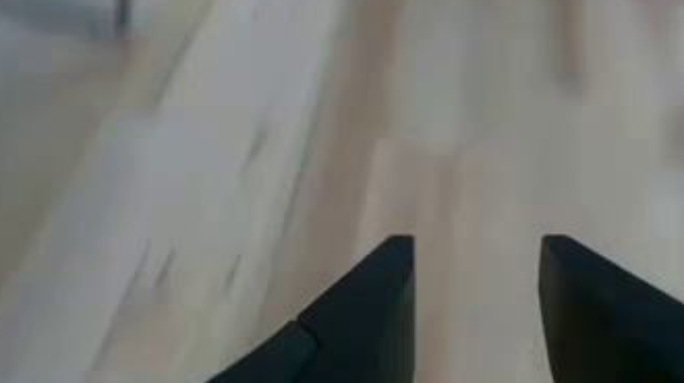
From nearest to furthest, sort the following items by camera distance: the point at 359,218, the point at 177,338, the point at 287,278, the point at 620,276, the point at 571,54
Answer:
the point at 620,276
the point at 177,338
the point at 287,278
the point at 359,218
the point at 571,54

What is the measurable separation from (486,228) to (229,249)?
0.123 metres

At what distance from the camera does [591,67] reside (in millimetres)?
434

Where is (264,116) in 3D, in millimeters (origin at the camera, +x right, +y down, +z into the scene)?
(-39, -39, 352)

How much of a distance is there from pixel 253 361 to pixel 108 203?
251mm

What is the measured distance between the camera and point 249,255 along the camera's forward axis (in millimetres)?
297

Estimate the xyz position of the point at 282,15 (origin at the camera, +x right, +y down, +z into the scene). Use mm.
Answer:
(-35, -107, 408)

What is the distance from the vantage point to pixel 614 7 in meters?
0.492

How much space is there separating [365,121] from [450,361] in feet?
0.460

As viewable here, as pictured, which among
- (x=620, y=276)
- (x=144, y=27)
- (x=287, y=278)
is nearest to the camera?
(x=620, y=276)

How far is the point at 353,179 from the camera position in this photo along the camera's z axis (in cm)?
33.5

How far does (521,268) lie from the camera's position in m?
0.317

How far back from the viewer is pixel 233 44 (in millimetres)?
383

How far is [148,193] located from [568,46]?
0.295 metres

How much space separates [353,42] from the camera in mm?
403

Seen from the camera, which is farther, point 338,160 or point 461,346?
point 338,160

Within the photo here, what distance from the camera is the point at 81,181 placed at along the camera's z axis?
307 millimetres

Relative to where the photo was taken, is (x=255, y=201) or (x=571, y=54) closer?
(x=255, y=201)

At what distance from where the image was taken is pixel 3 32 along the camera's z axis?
35.7 centimetres

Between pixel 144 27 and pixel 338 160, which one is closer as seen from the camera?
pixel 338 160

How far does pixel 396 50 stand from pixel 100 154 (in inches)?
7.14

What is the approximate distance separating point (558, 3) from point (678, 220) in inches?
7.96

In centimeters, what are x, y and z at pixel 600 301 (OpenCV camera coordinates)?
(3.1, 1.3, 7.9)
